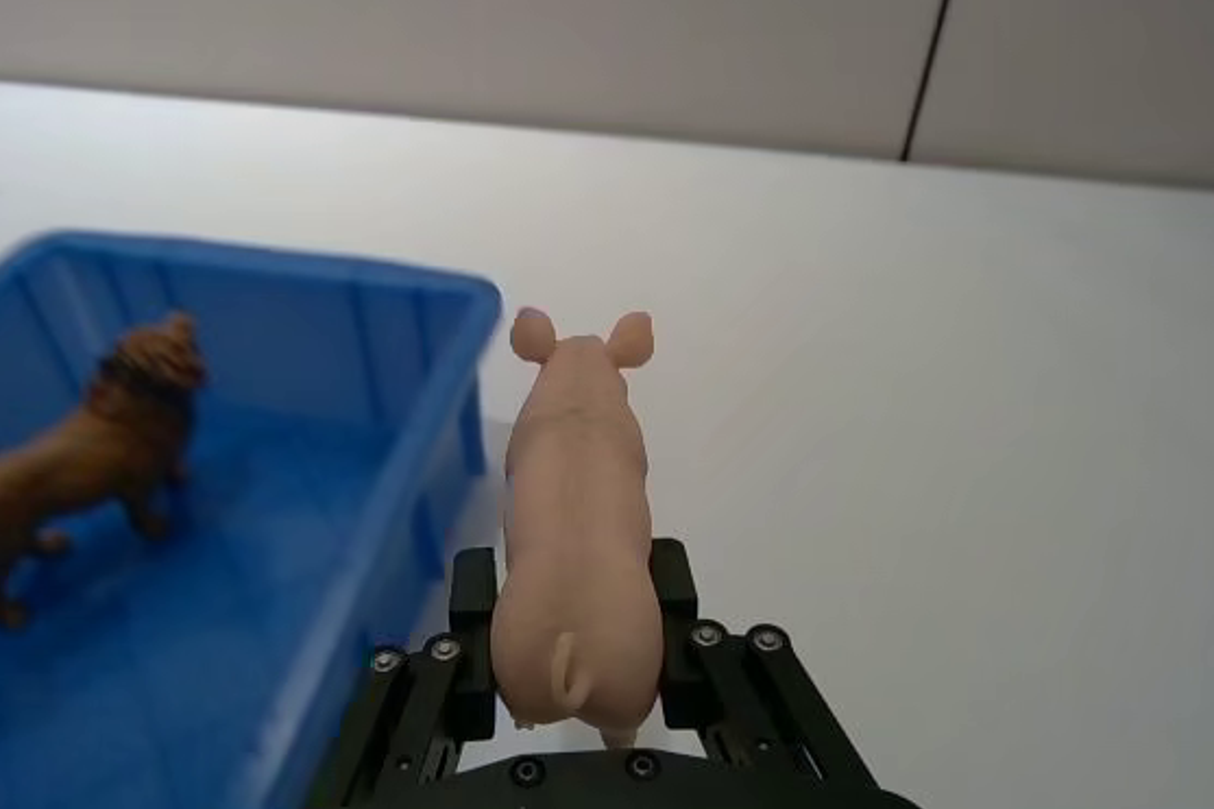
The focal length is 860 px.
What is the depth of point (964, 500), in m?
0.303
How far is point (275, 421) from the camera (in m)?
0.330
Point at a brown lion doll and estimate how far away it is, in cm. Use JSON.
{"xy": [66, 472], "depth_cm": 25.3}
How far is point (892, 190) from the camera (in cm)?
46.9
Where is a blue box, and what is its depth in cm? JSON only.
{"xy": [399, 463], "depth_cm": 22.5}
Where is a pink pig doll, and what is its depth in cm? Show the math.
Location: (572, 509)
Endpoints: (504, 524), (650, 530)
Size in the image = √((650 − 504)² + (530 − 524)²) = 146 px
True size ≈ 2.7 cm
Distance from the camera = focal length × true size ÷ size in the image = 860 × 2.7 ÷ 146 = 15.9 cm
